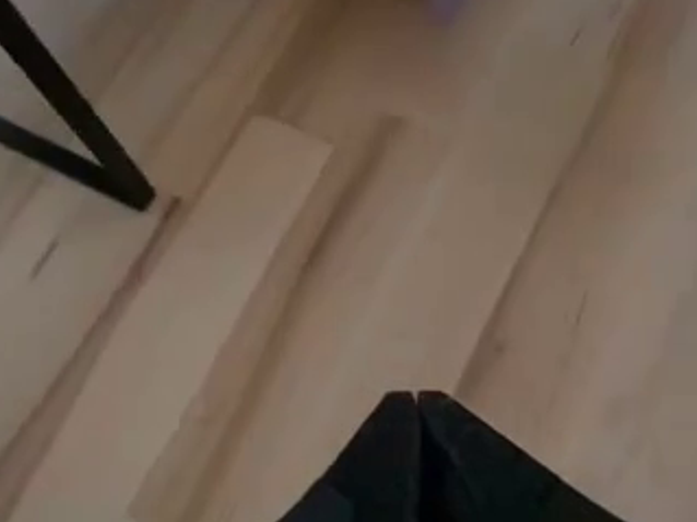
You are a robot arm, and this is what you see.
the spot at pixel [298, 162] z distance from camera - 12.6 inches
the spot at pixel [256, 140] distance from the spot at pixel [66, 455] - 6.2 inches
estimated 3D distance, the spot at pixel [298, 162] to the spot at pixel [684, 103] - 6.8 inches
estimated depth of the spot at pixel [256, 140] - 12.8 inches
